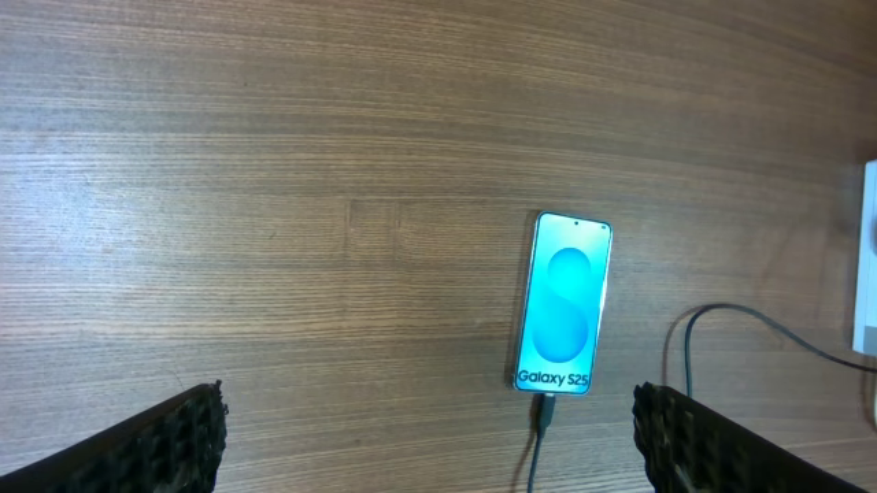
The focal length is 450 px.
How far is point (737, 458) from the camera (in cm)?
6.8
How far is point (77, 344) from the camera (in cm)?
28.1
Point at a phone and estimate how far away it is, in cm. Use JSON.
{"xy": [565, 296], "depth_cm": 36.5}
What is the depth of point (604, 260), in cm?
37.3
